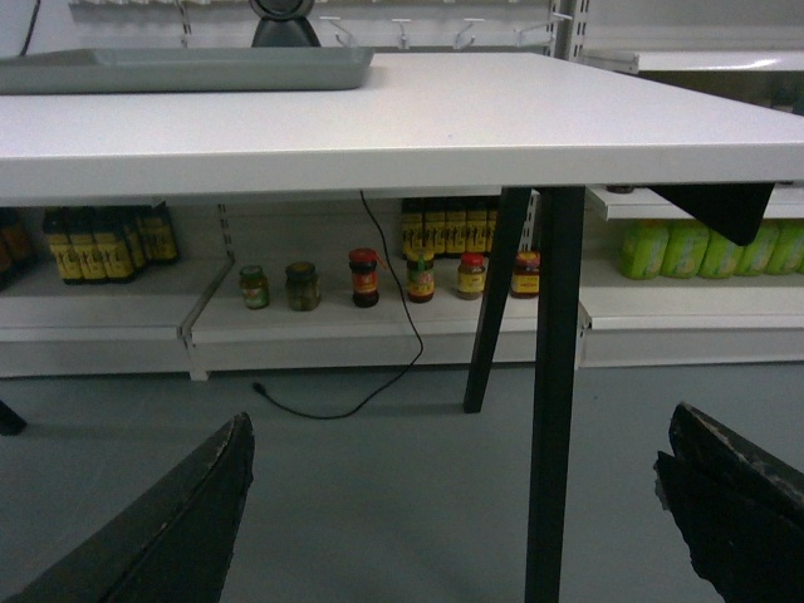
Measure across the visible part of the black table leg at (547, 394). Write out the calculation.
Physical span ≈ 3.9 cm
Endpoints: (535, 394), (571, 395)
Span in the image = √((571 − 535)² + (395 − 394)²) = 36 px
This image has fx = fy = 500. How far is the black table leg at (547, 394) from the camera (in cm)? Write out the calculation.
Distance from the camera = focal length × physical span ÷ span in the image = 500 × 3.9 ÷ 36 = 54.2 cm
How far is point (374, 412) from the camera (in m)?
1.17
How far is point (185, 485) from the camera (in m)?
0.08
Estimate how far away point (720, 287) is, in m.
1.34
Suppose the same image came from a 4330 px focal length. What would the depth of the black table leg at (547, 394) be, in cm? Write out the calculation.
Distance from the camera = focal length × physical span ÷ span in the image = 4330 × 3.9 ÷ 36 = 469.1 cm
